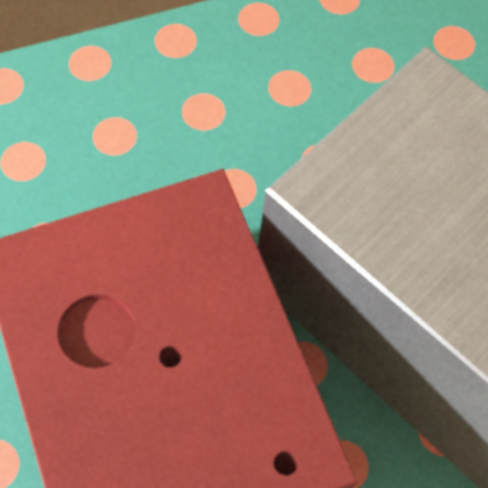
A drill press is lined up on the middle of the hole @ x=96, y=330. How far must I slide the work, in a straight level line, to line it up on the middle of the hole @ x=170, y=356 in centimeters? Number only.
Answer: 2
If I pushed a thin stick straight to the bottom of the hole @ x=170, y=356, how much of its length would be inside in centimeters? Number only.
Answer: 1
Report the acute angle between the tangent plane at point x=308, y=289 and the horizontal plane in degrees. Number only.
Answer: 90
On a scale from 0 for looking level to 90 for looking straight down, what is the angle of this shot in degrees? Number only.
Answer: 65
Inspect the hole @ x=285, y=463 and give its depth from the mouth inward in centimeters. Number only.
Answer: 1
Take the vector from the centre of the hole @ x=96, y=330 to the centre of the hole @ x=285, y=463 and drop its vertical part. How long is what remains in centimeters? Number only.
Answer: 6
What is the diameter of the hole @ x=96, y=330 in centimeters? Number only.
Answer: 2
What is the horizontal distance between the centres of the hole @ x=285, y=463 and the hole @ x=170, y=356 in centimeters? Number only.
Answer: 4
